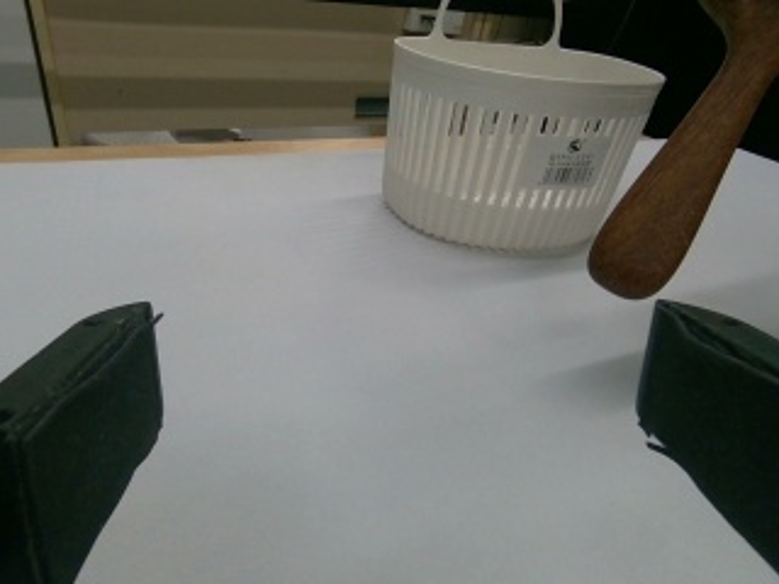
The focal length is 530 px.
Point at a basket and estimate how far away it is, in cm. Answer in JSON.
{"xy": [517, 118], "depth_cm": 26.8}
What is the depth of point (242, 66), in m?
1.37
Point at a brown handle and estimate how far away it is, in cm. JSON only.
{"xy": [646, 234], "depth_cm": 19.4}
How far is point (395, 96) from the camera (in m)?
0.31
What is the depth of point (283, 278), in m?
0.27
